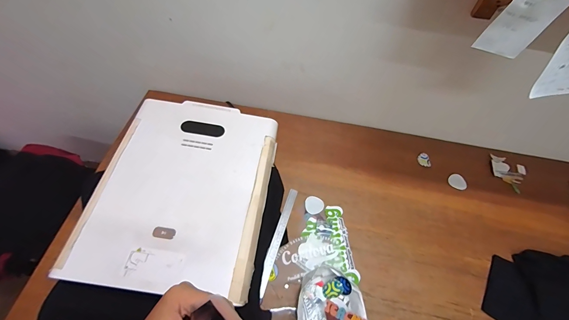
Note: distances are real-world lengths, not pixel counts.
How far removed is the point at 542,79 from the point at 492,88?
1.528ft

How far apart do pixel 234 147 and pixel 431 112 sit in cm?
75.5

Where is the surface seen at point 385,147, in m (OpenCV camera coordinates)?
(0.390, -0.048, 1.057)

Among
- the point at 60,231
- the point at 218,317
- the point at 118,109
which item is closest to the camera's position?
the point at 218,317

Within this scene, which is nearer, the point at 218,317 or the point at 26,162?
the point at 218,317

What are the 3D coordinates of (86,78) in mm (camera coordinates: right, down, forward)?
(-986, -409, 1362)

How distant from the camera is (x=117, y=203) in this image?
63.7cm

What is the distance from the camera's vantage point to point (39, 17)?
1.018 m

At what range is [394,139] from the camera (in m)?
1.084

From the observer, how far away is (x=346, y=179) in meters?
0.947

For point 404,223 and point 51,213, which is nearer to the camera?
point 404,223

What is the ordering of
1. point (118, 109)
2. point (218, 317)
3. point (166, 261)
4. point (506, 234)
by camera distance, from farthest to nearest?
point (118, 109)
point (506, 234)
point (166, 261)
point (218, 317)

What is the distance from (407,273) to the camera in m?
0.794

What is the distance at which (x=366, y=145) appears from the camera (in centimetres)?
106.0

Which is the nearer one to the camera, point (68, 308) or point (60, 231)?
point (68, 308)

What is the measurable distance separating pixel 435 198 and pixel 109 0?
146.4cm

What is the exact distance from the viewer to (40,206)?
112.4 cm

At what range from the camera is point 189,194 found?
0.668m

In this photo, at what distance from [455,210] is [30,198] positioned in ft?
5.242

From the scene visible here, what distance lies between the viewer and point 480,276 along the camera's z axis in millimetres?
808

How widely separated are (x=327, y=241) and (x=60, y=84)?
1504mm

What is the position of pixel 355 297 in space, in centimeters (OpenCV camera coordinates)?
(18.3, 35.6, 70.5)

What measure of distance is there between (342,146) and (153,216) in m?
0.697
